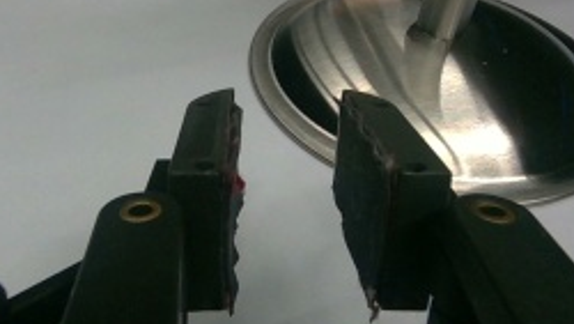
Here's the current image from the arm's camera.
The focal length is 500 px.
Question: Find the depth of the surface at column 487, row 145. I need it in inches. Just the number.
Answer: 7.0

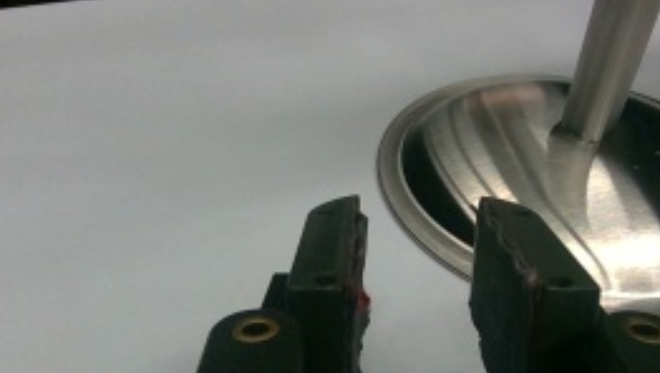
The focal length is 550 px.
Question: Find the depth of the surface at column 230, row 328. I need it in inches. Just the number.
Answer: 2.9

